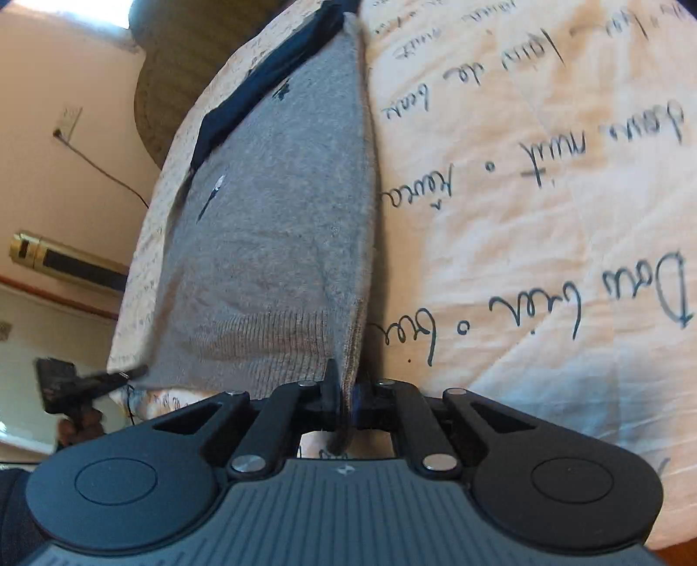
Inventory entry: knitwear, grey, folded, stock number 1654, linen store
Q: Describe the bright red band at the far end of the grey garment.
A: The band at the far end of the grey garment is dark navy blue, not red.
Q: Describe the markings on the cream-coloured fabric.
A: It is covered with dark, cursive handwriting-style words.
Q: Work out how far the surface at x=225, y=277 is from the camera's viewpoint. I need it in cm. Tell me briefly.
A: The camera is separated from the surface at x=225, y=277 by 26.4cm.
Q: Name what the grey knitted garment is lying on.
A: A bed with a pale sheet
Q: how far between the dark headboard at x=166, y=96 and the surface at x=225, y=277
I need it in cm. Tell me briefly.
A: A string stretched from the dark headboard at x=166, y=96 to the surface at x=225, y=277 would measure 115.4cm.
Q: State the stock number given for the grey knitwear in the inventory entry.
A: The stock number for the grey knitwear is 1654.
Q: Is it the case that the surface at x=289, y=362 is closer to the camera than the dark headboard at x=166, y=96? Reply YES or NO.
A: YES
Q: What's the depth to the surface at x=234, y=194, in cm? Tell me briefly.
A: The camera is separated from the surface at x=234, y=194 by 31.3cm.
